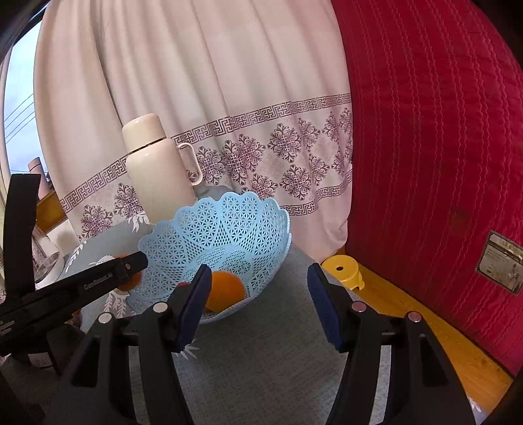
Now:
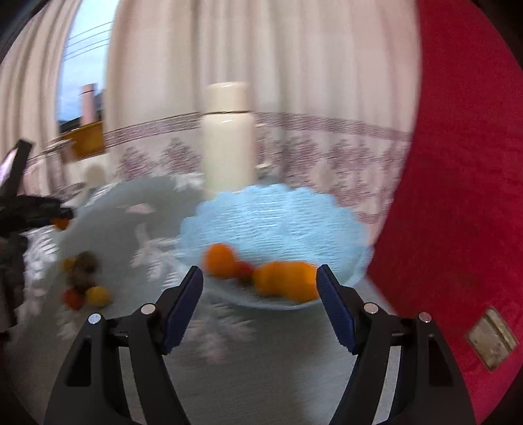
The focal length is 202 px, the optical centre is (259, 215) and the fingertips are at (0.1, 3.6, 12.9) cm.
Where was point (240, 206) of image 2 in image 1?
[176, 231]
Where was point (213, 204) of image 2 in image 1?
[150, 237]
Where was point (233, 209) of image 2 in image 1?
[170, 236]
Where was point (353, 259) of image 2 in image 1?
[283, 249]
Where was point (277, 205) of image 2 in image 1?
[207, 218]
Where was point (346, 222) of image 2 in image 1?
[275, 213]
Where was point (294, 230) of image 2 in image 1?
[230, 237]
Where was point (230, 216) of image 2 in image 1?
[169, 243]
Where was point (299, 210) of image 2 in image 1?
[230, 216]
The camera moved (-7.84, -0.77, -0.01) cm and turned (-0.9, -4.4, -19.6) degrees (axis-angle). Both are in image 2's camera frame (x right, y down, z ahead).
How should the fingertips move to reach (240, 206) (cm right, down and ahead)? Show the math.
Same point in image 1: (176, 231)
Lens distortion: too large to triangulate
Depth by eye ~ 30.9 cm
Right of the camera = (x - centre x) * depth / focal length = (240 - 259) * 30.9 / 202 = -2.9 cm
Down from the camera = (y - centre y) * depth / focal length = (206 - 215) * 30.9 / 202 = -1.4 cm
Offset = (right, down, depth) - fingertips = (-2.9, -1.4, 30.9) - (0.1, 3.6, 12.9) = (-3.0, -5.0, 18.0) cm
Between the fingers? no
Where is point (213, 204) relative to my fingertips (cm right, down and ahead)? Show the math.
Same point in image 1: (150, 237)
Lens distortion: too large to triangulate
Depth by eye ~ 28.2 cm
Right of the camera ~ -6.6 cm
Down from the camera ~ -1.6 cm
Offset = (right, down, depth) - fingertips = (-6.6, -1.6, 28.2) - (0.1, 3.6, 12.9) = (-6.7, -5.2, 15.3) cm
Between the fingers? no
